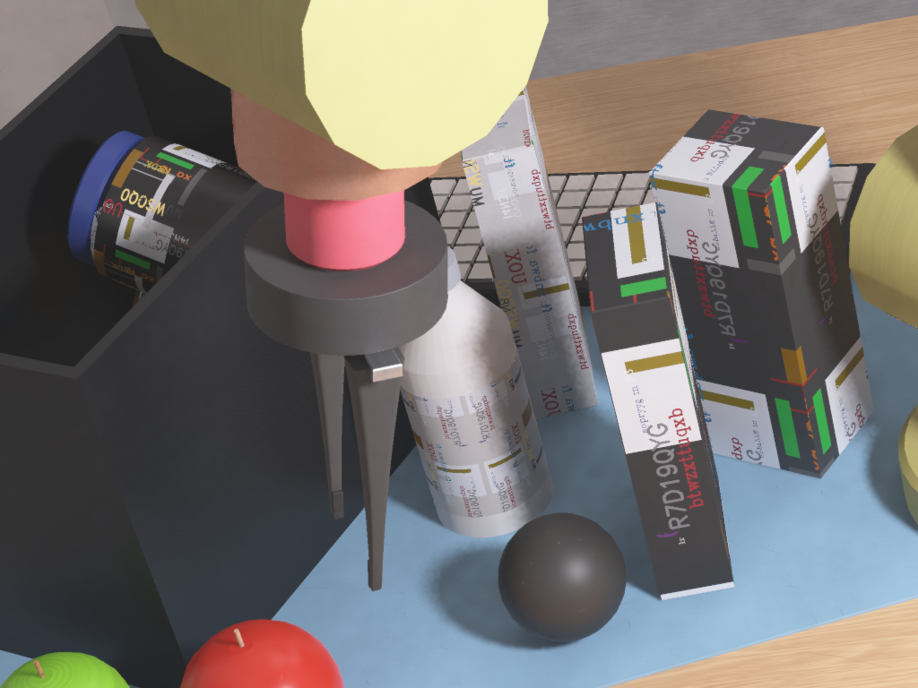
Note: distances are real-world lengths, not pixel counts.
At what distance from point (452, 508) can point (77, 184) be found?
30.2 cm

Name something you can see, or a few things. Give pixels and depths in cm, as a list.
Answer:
- bottle (474, 417): 148.7 cm
- ball (561, 577): 140.8 cm

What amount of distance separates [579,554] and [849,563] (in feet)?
0.485

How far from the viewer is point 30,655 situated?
1.539 m

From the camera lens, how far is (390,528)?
1561mm

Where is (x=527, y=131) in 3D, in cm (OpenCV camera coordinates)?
(3.7, -11.6, 151.8)

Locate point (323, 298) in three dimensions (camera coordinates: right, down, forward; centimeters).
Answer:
(-5.2, -1.7, 106.9)

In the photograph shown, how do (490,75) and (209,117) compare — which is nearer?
(490,75)

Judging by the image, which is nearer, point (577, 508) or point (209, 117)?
point (577, 508)

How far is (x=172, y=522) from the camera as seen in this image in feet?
4.701

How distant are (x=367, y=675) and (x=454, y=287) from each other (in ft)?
0.690

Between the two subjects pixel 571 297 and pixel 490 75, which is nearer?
pixel 490 75

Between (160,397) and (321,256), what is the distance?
35.0 centimetres

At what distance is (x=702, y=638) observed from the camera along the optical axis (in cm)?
143.0

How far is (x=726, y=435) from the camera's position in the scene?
5.030 feet

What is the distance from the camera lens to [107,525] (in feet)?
4.651

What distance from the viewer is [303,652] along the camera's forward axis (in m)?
1.386

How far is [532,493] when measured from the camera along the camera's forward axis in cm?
153.0
